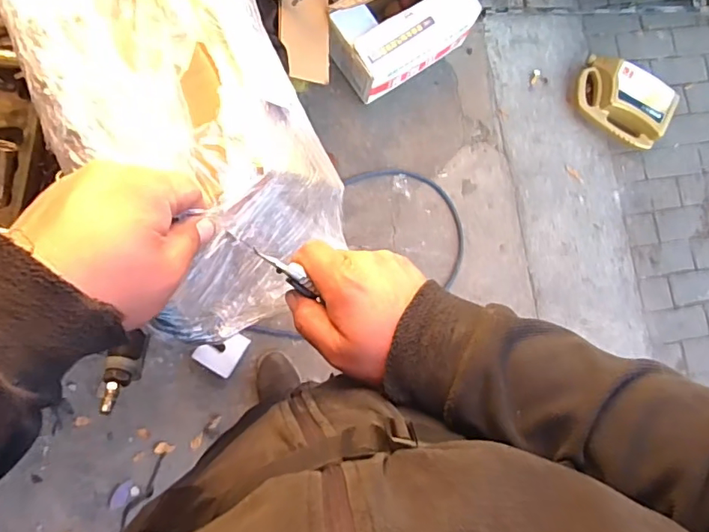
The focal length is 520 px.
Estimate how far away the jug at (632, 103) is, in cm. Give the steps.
Opposite edges: (577, 74), (668, 125)
Physical size ≈ 32.1 cm
Apparent size = √((668 - 577)² + (125 - 74)²) = 104 px
Depth = focal length × physical size / apparent size = 520 × 32.1 / 104 = 160.5 cm
